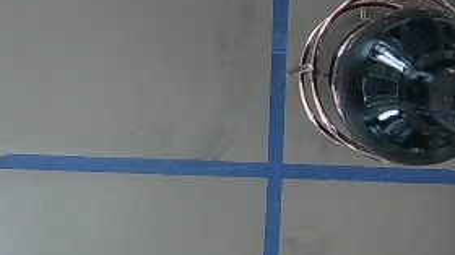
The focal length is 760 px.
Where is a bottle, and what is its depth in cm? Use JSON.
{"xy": [418, 91], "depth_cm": 30.4}
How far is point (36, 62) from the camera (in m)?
0.484
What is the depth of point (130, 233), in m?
0.493
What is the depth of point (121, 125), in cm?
48.8
